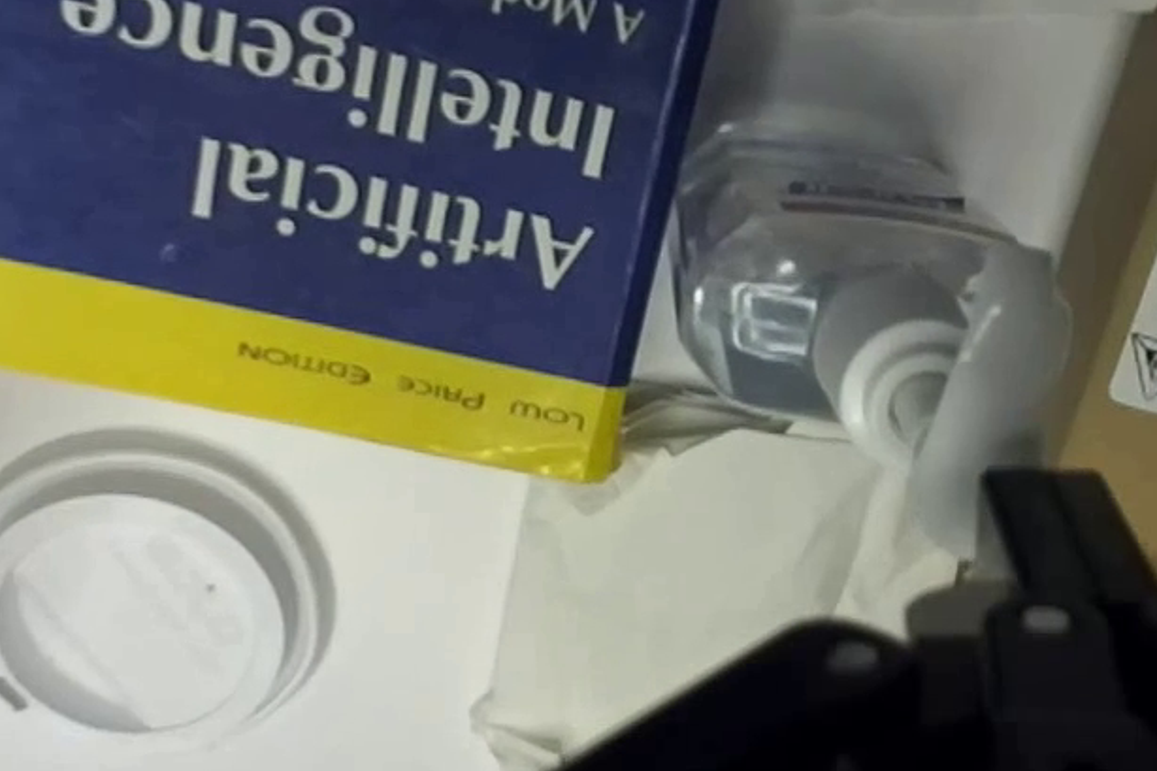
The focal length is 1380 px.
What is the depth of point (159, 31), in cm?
27.5
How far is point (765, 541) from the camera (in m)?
0.372
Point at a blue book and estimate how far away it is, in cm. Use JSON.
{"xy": [227, 8], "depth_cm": 27.5}
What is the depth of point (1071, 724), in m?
0.104
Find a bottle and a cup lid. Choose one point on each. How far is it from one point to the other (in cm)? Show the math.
Bottle: at (873, 319), depth ≈ 22.3 cm
Cup lid: at (144, 583), depth ≈ 34.6 cm
Offset across the image ≈ 18.4 cm
Depth offset = 34.6 − 22.3 = 12.3 cm
Straight-line distance = √(offset across the image² + depth offset²) = √(18.4² + 12.3²) = 22.1 cm
